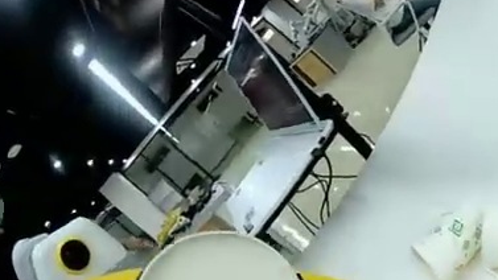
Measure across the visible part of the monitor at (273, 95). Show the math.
Real span ≈ 22.4 cm
Opposite edges: (234, 40), (295, 126)
Apparent span = √((295 − 234)² + (126 − 40)²) = 105 px
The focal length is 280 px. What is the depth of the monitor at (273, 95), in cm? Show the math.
Distance from the camera = focal length × real span / apparent span = 280 × 22.4 / 105 = 59.7 cm
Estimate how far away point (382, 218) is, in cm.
39.3
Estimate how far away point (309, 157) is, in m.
0.461
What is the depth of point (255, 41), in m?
0.470
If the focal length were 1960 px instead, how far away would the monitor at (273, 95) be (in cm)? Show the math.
Distance from the camera = focal length × real span / apparent span = 1960 × 22.4 / 105 = 418.1 cm
